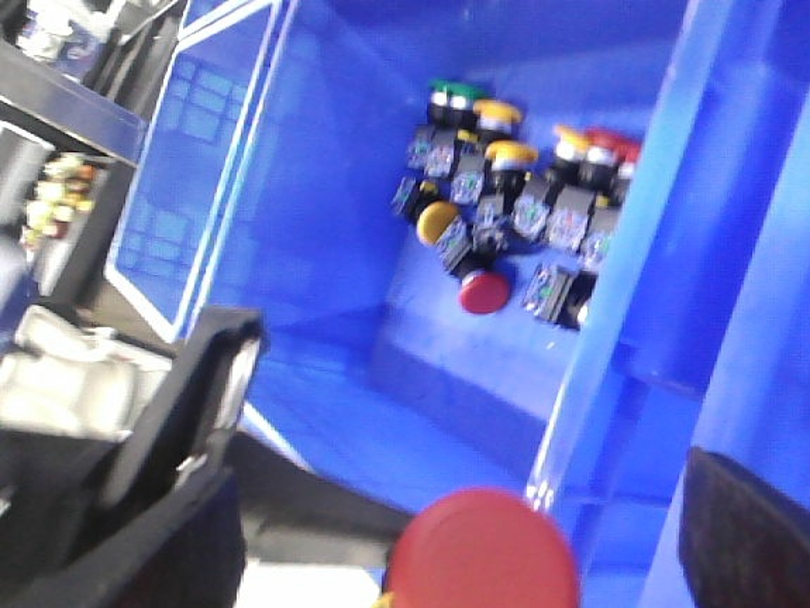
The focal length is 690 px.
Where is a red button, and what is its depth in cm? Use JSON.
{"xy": [483, 584], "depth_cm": 13.0}
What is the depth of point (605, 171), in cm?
40.3
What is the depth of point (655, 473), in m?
0.233
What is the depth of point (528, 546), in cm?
13.4
